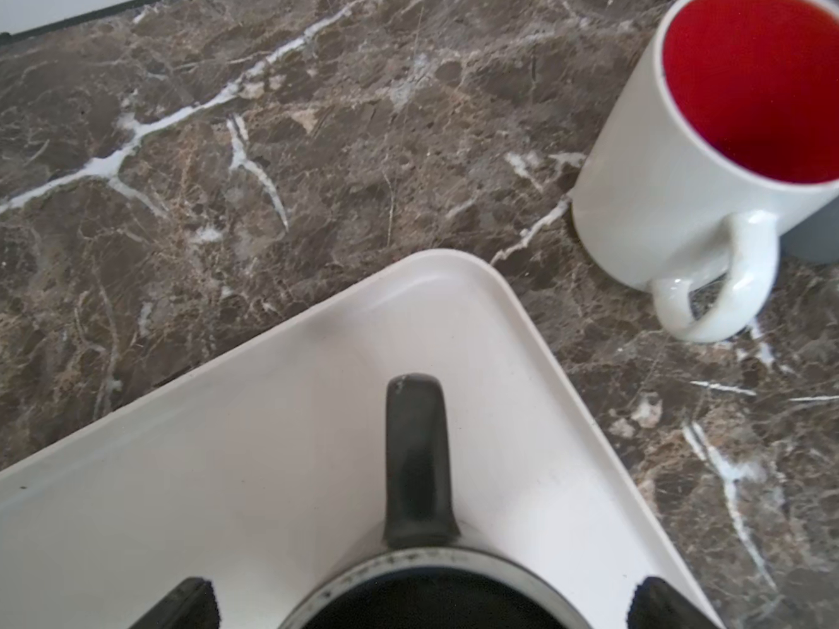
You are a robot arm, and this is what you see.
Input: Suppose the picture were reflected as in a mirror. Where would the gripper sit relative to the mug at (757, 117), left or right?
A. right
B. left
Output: A
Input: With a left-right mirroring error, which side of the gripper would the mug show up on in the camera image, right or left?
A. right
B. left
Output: B
